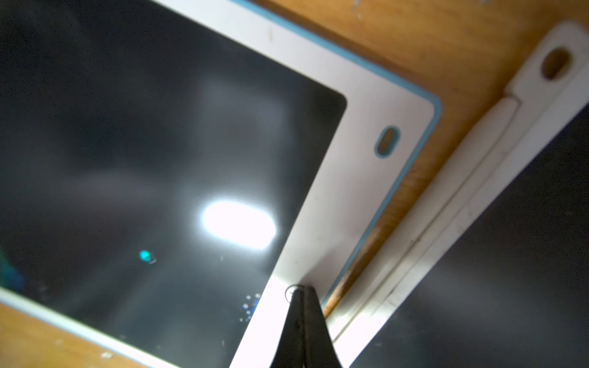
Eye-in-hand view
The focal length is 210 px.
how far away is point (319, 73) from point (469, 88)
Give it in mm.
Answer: approx. 49 mm
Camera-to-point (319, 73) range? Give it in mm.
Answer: approx. 67 mm
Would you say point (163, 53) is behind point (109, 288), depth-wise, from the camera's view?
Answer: no
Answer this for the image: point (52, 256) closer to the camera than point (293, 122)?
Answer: no
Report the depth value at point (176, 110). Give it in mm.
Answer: approx. 74 mm
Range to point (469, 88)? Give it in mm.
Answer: approx. 67 mm
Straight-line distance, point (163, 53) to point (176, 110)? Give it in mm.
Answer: approx. 17 mm
